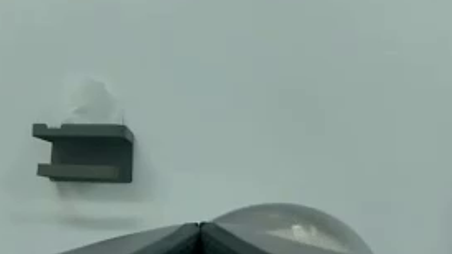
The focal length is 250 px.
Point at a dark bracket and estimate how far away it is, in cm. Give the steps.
Pixel: (81, 152)
Endpoints: (83, 122), (83, 182)
Span in the image = 182 - 122 = 60 px
Real span ≈ 9.9 cm
Distance from the camera = focal length × real span / span in the image = 250 × 9.9 / 60 = 41.2 cm
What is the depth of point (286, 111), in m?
0.529
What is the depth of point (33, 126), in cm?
38.5
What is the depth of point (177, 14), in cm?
58.8
